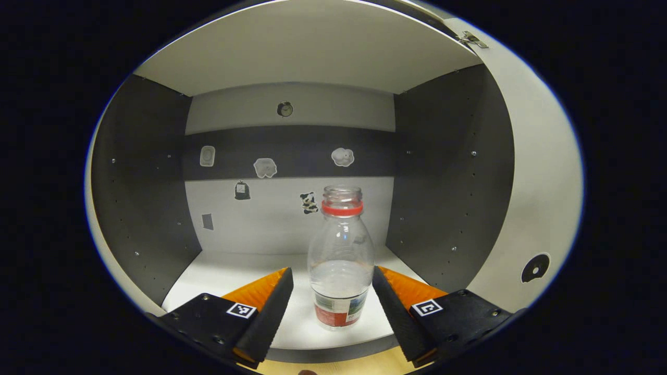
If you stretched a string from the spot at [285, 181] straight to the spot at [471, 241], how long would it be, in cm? Roughly 33.9 cm.
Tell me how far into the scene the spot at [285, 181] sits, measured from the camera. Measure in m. Roughly 0.318 m.
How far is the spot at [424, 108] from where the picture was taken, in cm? Roughly 23.8 cm.
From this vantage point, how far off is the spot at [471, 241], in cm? Roughly 15.8 cm.
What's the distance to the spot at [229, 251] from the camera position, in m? Roughly 0.324 m.
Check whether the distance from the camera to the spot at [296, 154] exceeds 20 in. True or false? False.
